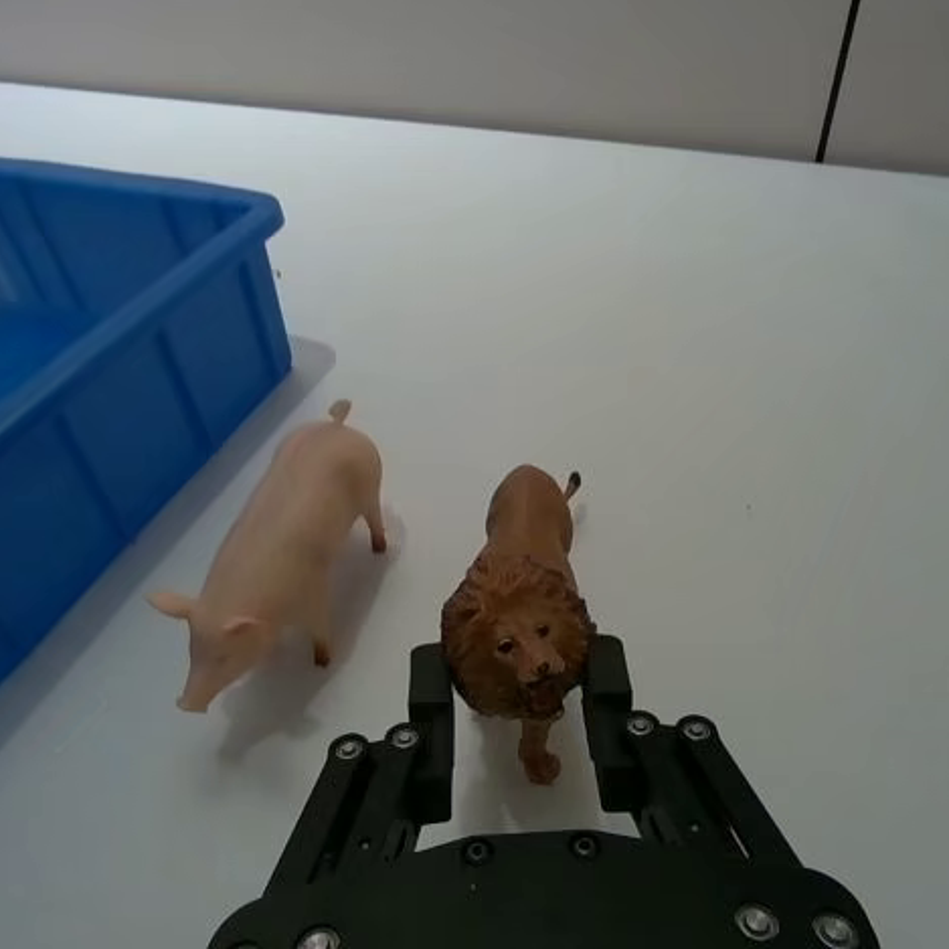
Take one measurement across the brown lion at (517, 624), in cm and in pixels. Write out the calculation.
Actual span: about 5.7 cm
Edges: (494, 717), (554, 477)
Span in the image = sqrt((554 - 494)^2 + (717 - 477)^2) = 247 px
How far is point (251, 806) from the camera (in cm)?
20.3
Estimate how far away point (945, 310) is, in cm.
34.6
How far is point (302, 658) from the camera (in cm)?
23.4
